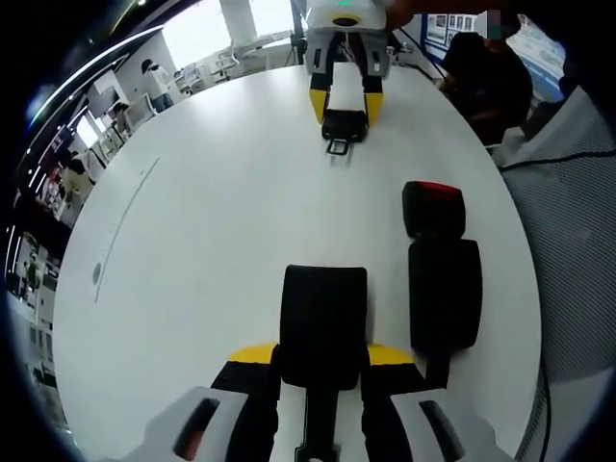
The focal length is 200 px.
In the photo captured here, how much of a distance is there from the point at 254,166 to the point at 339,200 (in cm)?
11.0

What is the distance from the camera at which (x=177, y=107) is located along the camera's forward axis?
1.459 ft

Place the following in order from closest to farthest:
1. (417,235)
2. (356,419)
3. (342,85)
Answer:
(356,419)
(417,235)
(342,85)

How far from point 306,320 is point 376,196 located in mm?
126

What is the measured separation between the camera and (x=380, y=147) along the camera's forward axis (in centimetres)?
20.7

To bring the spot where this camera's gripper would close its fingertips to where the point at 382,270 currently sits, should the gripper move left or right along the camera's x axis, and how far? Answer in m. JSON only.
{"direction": "right", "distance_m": 0.043}

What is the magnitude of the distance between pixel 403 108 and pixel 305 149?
0.193 m

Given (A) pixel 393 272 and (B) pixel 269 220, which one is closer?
(A) pixel 393 272

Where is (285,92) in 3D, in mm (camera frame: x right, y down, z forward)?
(-66, -304, 316)

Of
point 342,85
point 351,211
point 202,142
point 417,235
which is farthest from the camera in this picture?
point 342,85

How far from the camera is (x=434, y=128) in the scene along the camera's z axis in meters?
0.225

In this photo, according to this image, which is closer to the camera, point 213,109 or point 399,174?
point 399,174

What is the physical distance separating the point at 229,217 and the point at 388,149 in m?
0.185

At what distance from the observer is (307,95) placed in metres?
0.296

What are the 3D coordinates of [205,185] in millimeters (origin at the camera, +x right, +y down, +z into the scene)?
(-136, -74, 210)

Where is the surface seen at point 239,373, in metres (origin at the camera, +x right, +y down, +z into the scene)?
(-0.034, 0.053, 0.070)

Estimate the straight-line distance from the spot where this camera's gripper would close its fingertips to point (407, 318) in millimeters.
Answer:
61

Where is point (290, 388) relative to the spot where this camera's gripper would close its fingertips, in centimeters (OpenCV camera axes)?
(-2.3, 3.8, 0.0)

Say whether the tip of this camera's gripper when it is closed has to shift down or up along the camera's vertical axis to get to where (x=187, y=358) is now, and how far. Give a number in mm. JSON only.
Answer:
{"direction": "down", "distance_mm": 34}

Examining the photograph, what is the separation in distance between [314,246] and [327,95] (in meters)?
0.185

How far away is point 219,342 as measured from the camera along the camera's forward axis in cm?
13.3

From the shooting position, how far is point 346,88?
12.06 inches

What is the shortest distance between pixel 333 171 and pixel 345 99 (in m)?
0.194

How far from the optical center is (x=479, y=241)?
14.7 centimetres

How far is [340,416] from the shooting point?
103 millimetres

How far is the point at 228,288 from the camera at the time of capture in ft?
0.497

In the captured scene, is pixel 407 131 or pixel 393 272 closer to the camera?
pixel 393 272
